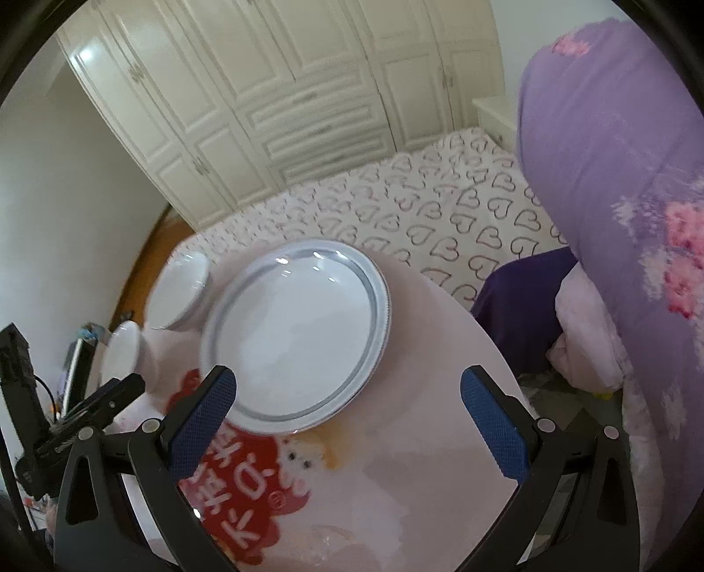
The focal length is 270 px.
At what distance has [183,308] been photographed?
0.26m

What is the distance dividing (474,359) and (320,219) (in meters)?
0.93

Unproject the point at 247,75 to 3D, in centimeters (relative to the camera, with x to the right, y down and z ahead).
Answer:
(-52.2, -112.0, 101.9)

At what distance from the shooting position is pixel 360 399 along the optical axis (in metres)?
0.20

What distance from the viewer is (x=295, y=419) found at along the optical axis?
0.18 meters

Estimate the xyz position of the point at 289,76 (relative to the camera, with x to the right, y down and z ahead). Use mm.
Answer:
(-298, -1099, 1061)

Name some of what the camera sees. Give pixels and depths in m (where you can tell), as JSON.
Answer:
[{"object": "purple quilt", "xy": [616, 176]}, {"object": "heart-patterned sheet", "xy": [440, 198], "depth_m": 0.867}]

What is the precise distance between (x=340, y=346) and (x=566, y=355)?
31.5 cm

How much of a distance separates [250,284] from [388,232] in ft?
2.12

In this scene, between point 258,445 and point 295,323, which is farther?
point 295,323

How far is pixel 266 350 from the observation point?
0.843ft

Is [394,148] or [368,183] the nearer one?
[368,183]

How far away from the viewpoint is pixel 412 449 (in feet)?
0.55

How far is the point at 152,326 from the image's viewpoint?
259 mm

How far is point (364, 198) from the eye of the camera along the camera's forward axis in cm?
101.1

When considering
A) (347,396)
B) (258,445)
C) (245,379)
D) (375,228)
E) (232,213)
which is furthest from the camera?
(232,213)

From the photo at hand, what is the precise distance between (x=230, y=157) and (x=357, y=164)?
0.78 metres

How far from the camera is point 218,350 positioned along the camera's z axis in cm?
25.7
